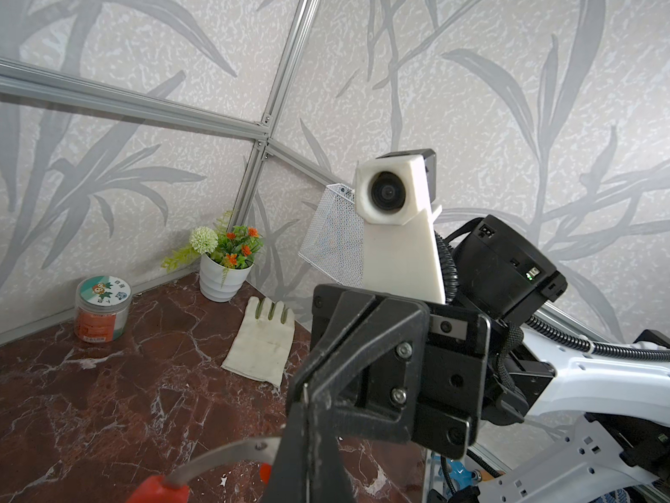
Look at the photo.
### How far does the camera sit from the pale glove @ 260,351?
66 cm

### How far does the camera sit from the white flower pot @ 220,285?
70 cm

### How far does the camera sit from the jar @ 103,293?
51 cm

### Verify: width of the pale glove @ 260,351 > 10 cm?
yes

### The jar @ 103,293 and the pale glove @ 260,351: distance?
33 cm

